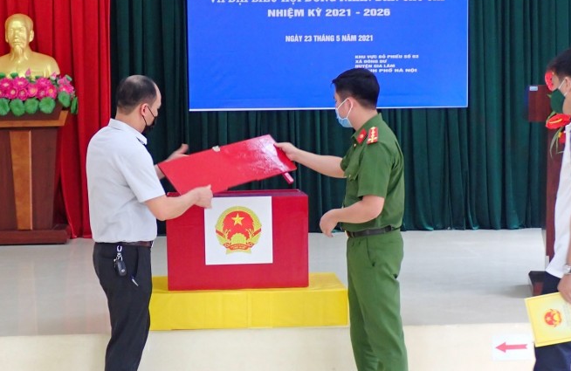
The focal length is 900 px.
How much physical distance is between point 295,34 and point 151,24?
1.07 m

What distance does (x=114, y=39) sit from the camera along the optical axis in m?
6.67

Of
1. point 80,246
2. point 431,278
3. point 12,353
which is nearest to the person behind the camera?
point 12,353

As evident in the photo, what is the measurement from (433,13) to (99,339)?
414cm

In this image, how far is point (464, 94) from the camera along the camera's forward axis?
670 cm

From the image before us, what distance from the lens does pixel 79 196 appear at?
656 centimetres

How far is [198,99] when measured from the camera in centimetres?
654

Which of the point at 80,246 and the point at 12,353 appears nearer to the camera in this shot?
the point at 12,353

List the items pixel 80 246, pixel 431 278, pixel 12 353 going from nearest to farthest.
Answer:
pixel 12 353 → pixel 431 278 → pixel 80 246

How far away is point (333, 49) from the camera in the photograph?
21.6ft

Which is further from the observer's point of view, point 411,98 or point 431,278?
point 411,98

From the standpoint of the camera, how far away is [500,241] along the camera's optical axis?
243 inches

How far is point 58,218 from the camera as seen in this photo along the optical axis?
6646mm

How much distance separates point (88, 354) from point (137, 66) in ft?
11.7

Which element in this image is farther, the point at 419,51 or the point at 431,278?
the point at 419,51

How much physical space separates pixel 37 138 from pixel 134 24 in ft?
3.78

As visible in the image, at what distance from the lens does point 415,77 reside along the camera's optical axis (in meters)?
6.65

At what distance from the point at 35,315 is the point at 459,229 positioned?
3935mm

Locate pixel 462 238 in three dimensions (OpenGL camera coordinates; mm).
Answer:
(1236, -373, -6306)

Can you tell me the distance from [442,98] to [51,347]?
4.08m

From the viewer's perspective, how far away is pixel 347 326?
3.48m

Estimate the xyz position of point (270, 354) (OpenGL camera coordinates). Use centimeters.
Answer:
(-6, -66, -347)

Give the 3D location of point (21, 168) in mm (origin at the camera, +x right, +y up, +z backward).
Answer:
(-1804, 114, -6062)
